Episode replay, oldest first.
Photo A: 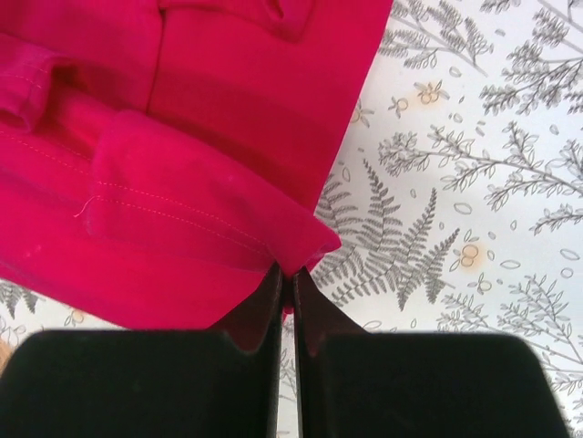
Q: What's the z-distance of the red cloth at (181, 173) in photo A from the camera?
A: The estimated depth of the red cloth at (181, 173) in photo A from the camera is 14.1 cm.
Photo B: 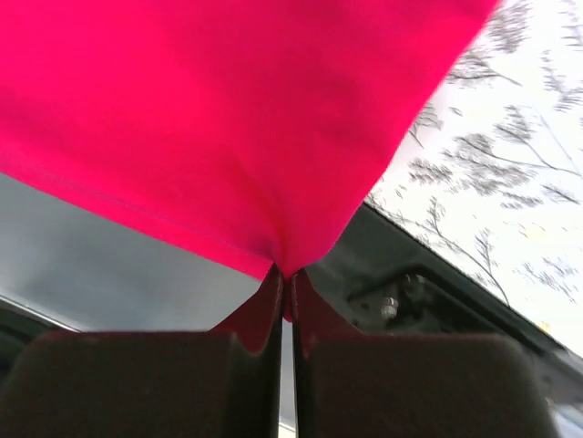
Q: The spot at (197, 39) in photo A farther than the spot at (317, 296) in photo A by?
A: Seen from the camera, the spot at (197, 39) in photo A lies further off than the spot at (317, 296) in photo A by about 8.8 cm.
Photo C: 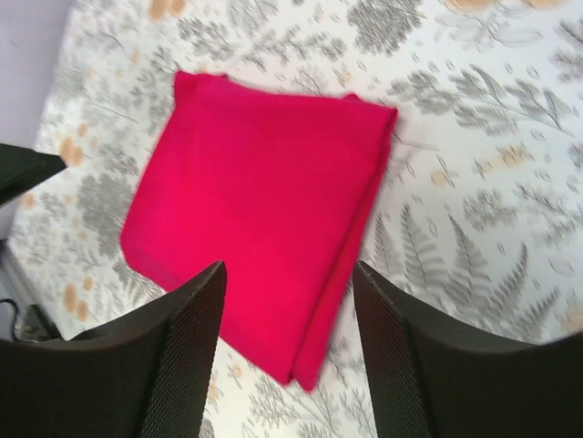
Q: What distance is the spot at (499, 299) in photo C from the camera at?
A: Looking through the camera, the spot at (499, 299) in photo C is about 20.6 cm away.
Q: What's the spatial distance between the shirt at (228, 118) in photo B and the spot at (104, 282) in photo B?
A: The shirt at (228, 118) in photo B and the spot at (104, 282) in photo B sit about 27.7 cm from each other.
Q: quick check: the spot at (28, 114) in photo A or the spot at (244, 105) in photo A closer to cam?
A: Comparing the spot at (28, 114) in photo A and the spot at (244, 105) in photo A, the smaller distance from the camera belongs to the spot at (28, 114) in photo A.
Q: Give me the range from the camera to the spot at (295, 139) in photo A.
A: From where the picture was taken, the spot at (295, 139) in photo A is about 19.9 cm away.
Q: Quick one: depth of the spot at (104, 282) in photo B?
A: The distance between the lens and the spot at (104, 282) in photo B is 34.1 cm.
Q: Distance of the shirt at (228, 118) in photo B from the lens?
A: The shirt at (228, 118) in photo B appears at a camera distance of 13.3 cm.
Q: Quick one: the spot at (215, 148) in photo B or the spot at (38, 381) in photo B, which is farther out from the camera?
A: Comparing the spot at (38, 381) in photo B with the spot at (215, 148) in photo B, the object at greater depth is the spot at (215, 148) in photo B.
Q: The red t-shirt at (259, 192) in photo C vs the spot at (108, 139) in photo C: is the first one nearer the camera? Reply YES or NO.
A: YES
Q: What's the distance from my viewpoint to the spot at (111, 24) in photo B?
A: The camera's distance to the spot at (111, 24) in photo B comes out to 11.9 cm.
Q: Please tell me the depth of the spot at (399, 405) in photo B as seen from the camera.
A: The range from the camera to the spot at (399, 405) in photo B is 3.0 cm.
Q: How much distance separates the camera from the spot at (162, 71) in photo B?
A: The z-distance from the camera to the spot at (162, 71) in photo B is 12.6 cm.
